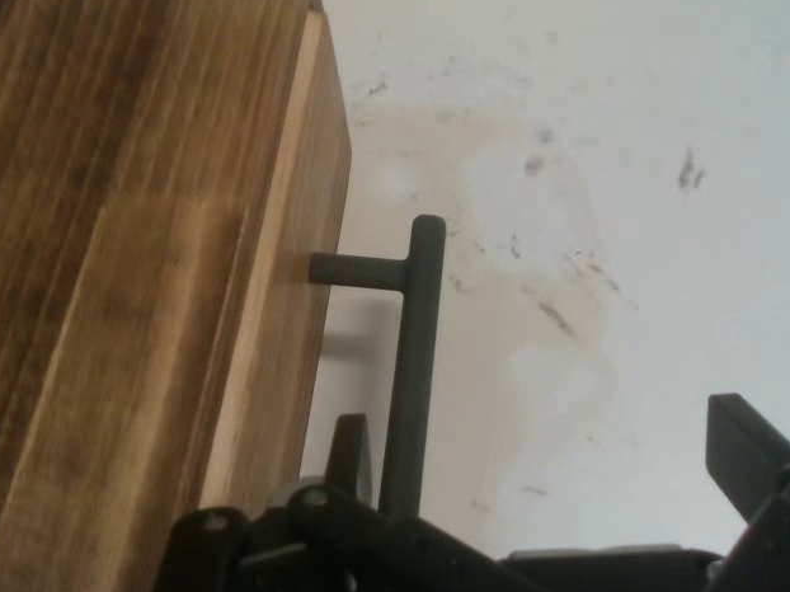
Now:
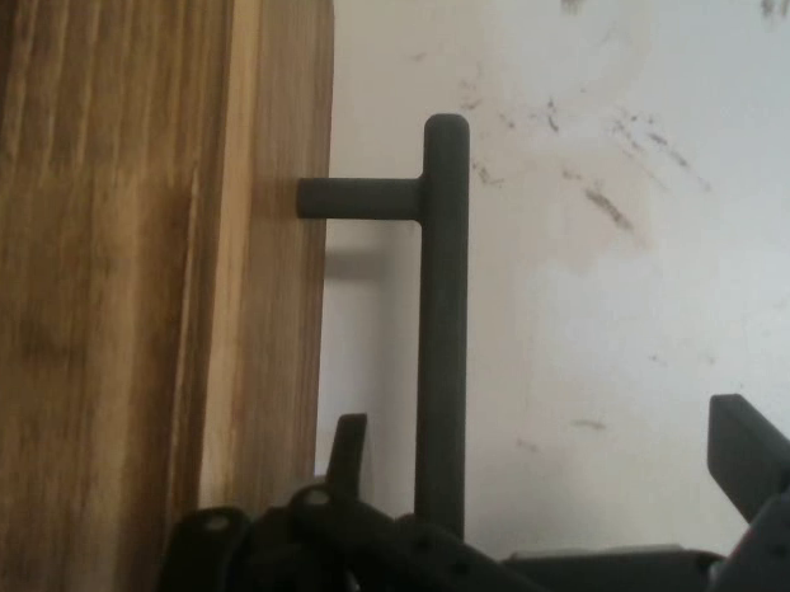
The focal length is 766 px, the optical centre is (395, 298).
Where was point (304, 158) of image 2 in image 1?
[318, 240]
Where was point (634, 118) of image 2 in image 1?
[578, 253]
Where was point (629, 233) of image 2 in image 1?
[572, 337]
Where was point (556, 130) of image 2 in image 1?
[517, 256]
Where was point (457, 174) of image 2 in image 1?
[434, 256]
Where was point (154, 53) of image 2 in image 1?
[229, 131]
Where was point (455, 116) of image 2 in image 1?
[436, 216]
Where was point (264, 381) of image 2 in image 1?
[271, 381]
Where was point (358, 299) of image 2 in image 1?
[347, 373]
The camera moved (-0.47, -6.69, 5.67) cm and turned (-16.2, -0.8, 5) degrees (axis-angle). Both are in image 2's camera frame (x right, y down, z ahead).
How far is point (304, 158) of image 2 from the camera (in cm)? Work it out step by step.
In image 1: (318, 240)
Lens distortion: small
With the camera's turn undone = (318, 240) rotated by (16.2, 0.8, -5) degrees = (309, 19)
Parallax in y = 19 − 158 = -139 px
Pixels from centre = 19 − 298 = -279 px
Depth = (focal length × move down − pixels from centre × move ahead) ÷ parallax = (766 × (-6.69) − (-279) × 5.67) ÷ (-139) = (-5124.54 − (-1581.93)) ÷ (-139) = -3542.61 ÷ (-139) = 25.5 cm
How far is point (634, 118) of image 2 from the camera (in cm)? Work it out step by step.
In image 1: (578, 253)
Lens distortion: small
With the camera's turn undone = (578, 253) rotated by (16.2, 0.8, -5) degrees = (586, 8)
Parallax in y = 8 − 118 = -110 px
Pixels from centre = 8 − 298 = -290 px
Depth = (focal length × move down − pixels from centre × move ahead) ÷ parallax = (766 × (-6.69) − (-290) × 5.67) ÷ (-110) = (-5124.54 − (-1644.3)) ÷ (-110) = -3480.24 ÷ (-110) = 31.6 cm
